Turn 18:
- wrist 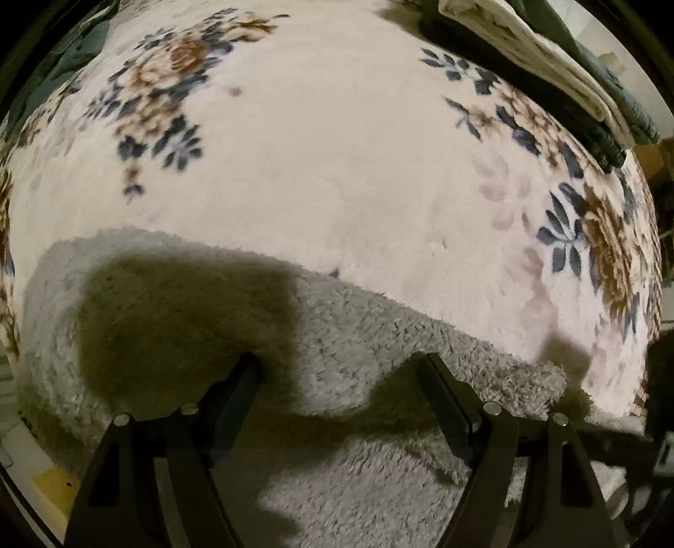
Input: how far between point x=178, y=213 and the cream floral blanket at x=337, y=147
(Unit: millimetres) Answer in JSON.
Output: {"estimate_mm": 118}
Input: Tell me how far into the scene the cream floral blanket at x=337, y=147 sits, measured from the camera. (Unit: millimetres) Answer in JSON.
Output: {"estimate_mm": 161}
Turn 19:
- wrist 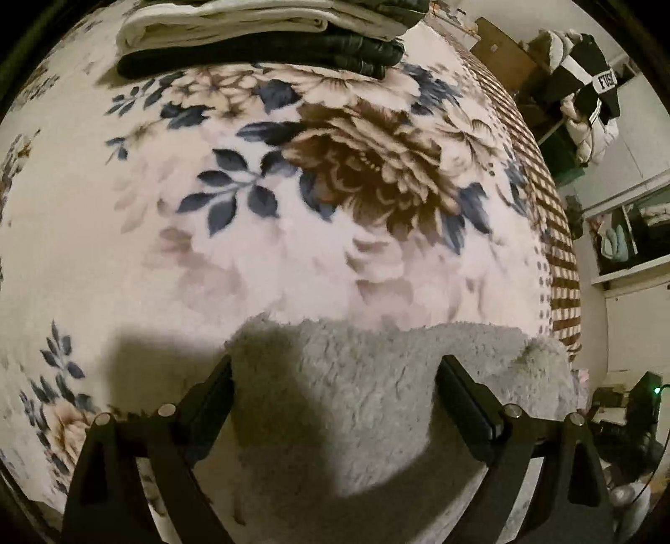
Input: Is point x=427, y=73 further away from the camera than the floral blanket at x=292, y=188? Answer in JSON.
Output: {"estimate": true}
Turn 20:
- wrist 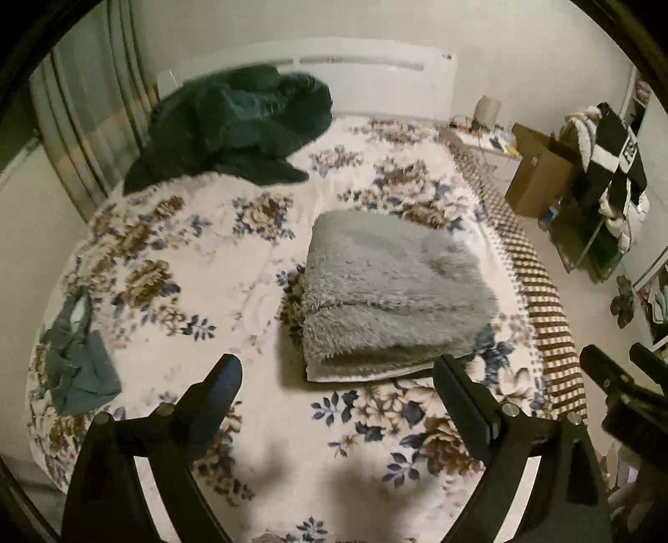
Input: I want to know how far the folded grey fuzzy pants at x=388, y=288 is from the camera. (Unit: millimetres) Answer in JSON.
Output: {"estimate_mm": 315}
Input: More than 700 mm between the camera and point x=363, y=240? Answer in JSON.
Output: {"estimate": false}
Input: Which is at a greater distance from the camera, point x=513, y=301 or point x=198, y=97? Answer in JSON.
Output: {"estimate": "point x=198, y=97"}
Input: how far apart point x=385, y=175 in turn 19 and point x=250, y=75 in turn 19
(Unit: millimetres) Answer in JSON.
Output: {"estimate_mm": 172}
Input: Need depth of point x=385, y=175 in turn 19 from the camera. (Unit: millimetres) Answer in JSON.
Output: {"estimate_mm": 197}
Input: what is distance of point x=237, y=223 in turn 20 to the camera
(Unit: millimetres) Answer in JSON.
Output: {"estimate_mm": 659}
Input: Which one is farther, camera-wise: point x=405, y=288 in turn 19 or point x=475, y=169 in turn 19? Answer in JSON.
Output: {"estimate": "point x=475, y=169 in turn 19"}
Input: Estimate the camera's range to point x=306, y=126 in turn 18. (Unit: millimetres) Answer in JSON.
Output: {"estimate_mm": 159}
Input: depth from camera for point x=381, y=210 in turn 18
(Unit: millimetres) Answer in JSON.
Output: {"estimate_mm": 160}
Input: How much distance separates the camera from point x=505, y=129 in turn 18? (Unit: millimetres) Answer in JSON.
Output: {"estimate_mm": 175}
